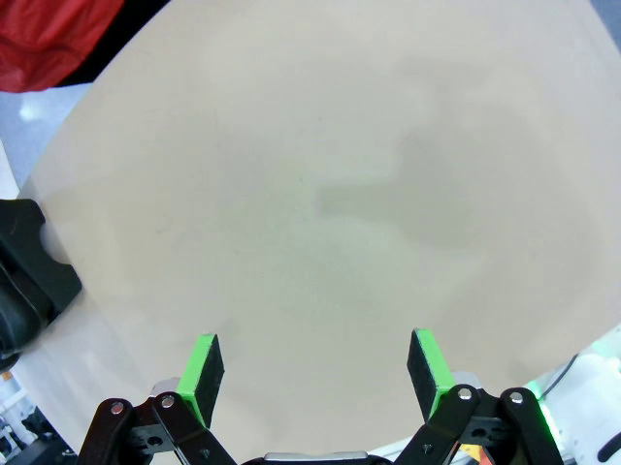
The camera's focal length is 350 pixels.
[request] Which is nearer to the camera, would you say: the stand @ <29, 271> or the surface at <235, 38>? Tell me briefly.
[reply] Looks like the surface at <235, 38>.
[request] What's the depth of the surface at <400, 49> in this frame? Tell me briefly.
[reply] Around 28.5 cm.
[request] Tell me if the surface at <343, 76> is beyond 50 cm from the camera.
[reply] No
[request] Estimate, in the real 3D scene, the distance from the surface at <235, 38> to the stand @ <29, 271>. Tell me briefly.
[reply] About 38.8 cm apart.
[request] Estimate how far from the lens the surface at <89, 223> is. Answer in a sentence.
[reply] It's roughly 40.6 cm from the lens.
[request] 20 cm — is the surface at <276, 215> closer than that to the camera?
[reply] No
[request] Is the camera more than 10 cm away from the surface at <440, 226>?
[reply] Yes
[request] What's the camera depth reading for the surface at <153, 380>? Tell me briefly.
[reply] Around 45.3 cm.
